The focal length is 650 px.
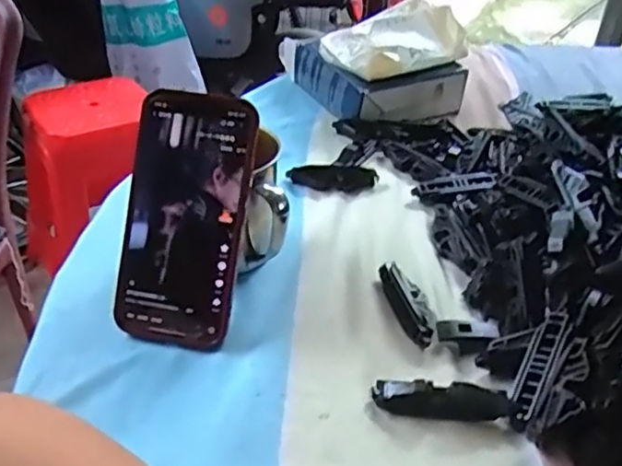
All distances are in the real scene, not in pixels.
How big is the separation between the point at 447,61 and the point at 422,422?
0.45 meters

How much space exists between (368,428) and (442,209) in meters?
0.23

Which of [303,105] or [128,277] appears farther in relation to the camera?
[303,105]

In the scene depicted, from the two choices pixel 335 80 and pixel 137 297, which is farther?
pixel 335 80

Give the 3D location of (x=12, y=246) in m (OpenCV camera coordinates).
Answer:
(-0.585, 0.026, 1.245)

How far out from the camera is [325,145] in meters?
0.67

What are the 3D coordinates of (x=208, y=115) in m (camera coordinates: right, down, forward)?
(-0.066, -0.076, 0.417)

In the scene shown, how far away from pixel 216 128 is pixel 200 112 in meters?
0.02

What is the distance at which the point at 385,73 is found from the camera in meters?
0.69

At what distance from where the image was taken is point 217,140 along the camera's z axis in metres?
0.42

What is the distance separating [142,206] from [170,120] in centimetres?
6.0

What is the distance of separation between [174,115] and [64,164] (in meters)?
1.25

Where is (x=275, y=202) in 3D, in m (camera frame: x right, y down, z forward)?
(-0.024, -0.021, 0.439)

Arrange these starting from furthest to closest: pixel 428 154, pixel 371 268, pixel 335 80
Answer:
pixel 335 80
pixel 428 154
pixel 371 268

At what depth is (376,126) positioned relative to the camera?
0.67 m

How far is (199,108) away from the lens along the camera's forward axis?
0.42 m

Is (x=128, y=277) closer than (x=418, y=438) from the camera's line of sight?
No

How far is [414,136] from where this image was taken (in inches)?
26.40

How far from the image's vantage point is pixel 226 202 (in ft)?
1.35

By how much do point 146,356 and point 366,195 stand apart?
0.854 ft

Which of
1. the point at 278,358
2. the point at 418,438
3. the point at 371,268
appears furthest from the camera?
the point at 371,268

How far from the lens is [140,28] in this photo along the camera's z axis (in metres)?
2.15

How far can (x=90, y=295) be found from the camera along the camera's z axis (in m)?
0.46
